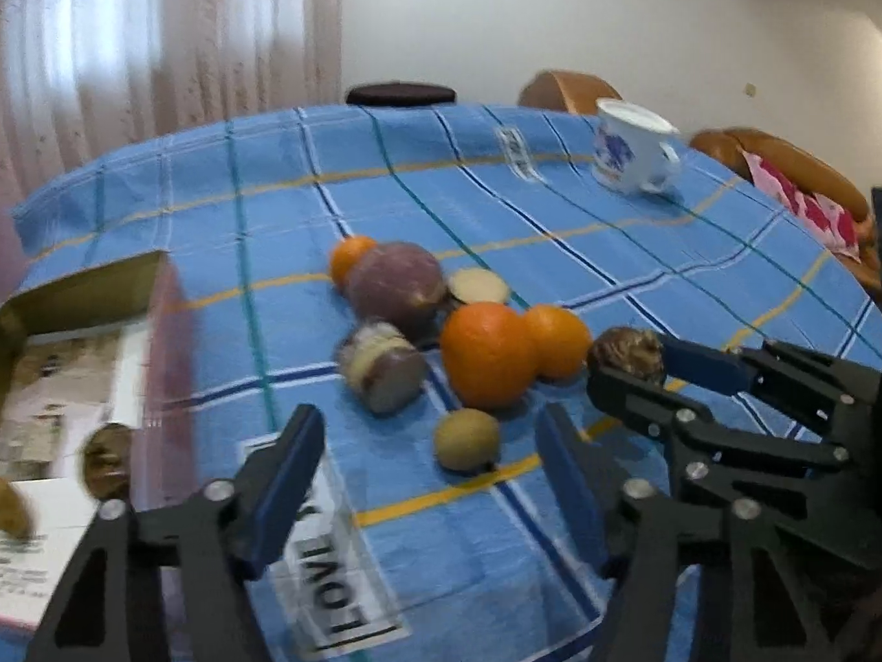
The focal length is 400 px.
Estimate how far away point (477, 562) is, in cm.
12.1
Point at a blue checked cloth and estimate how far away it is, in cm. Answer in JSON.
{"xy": [497, 610], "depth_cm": 10.6}
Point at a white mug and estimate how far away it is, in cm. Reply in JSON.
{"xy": [637, 157], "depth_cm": 38.7}
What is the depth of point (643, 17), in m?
1.727
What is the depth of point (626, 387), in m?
0.136
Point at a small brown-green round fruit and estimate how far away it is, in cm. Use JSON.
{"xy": [464, 434], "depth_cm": 14.6}
